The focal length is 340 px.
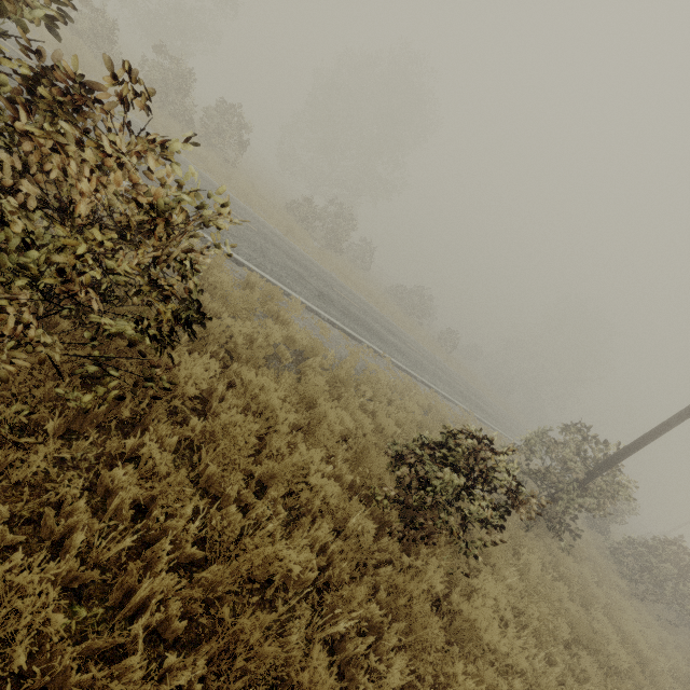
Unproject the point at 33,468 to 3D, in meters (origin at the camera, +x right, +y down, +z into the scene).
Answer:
(-2.11, 0.84, 2.34)

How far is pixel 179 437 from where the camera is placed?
3.57 m

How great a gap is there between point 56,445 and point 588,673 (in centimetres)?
869

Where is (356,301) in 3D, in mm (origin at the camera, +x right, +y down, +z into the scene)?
(553, -2132, 16844)

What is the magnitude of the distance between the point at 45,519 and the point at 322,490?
2.79 meters

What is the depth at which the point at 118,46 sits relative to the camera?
14641 mm

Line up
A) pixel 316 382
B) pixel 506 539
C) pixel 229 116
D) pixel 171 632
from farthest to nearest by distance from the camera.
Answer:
pixel 229 116 → pixel 506 539 → pixel 316 382 → pixel 171 632

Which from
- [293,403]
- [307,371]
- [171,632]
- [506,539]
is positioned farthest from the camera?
[506,539]

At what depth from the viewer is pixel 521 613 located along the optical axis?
5.74 m

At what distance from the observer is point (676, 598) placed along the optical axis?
45.7 ft

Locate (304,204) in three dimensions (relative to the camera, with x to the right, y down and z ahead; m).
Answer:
(-2.79, -9.72, 23.83)

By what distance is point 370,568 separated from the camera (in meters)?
4.16

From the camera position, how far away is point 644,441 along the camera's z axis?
31.7 ft

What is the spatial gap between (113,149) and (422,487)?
5413 mm

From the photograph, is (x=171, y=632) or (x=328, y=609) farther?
(x=328, y=609)

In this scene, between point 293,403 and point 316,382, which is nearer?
point 293,403

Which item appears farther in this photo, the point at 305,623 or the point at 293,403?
the point at 293,403

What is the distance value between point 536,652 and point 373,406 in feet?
16.1

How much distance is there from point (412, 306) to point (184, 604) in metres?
32.8

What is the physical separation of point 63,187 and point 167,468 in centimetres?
226

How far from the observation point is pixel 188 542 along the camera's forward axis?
277cm

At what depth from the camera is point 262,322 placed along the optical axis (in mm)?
7234

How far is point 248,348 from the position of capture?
576 centimetres
